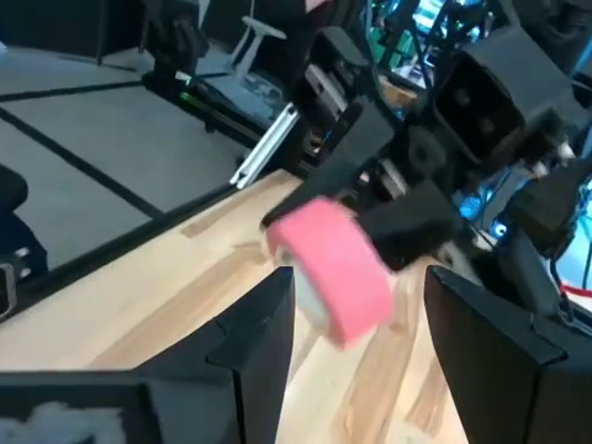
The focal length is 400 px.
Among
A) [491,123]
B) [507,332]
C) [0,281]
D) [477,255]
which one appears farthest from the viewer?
[0,281]

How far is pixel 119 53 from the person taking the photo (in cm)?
313.5

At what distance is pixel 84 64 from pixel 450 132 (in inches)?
126.73

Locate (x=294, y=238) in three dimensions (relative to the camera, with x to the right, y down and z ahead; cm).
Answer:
(0.0, 0.6, 15.0)

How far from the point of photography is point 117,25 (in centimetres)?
298.2

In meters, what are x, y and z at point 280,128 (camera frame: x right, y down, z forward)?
(-0.021, -0.134, 0.581)

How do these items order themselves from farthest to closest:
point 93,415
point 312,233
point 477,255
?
point 477,255 > point 312,233 > point 93,415

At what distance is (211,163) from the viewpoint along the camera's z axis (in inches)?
91.28

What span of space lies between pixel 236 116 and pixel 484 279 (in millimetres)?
550

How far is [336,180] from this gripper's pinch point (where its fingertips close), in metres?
0.088

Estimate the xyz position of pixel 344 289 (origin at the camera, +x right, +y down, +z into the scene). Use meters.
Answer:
(0.018, 0.024, 0.145)

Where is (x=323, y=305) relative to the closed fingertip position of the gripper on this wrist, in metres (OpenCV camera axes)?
(-0.010, 0.012, 0.039)

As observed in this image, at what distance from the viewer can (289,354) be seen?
9.6 cm

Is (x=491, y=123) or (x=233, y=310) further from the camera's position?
(x=491, y=123)

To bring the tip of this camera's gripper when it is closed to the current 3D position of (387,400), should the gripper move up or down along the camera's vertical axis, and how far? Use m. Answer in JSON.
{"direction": "down", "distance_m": 0.138}

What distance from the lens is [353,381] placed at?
1.142 feet

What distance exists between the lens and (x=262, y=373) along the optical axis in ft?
0.238

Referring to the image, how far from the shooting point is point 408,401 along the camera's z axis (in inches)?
13.78

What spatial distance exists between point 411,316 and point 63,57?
3152 millimetres

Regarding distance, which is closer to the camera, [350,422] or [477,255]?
[477,255]

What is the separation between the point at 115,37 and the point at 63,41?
0.374 metres

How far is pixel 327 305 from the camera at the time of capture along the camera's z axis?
145mm

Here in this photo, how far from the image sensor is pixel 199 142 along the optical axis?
248.5 centimetres

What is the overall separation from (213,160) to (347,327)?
2.292 metres

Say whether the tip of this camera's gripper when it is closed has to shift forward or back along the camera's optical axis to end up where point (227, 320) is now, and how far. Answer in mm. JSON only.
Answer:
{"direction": "back", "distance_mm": 32}

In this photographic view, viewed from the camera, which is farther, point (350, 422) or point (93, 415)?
point (350, 422)

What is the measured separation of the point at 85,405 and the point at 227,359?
0.027 metres
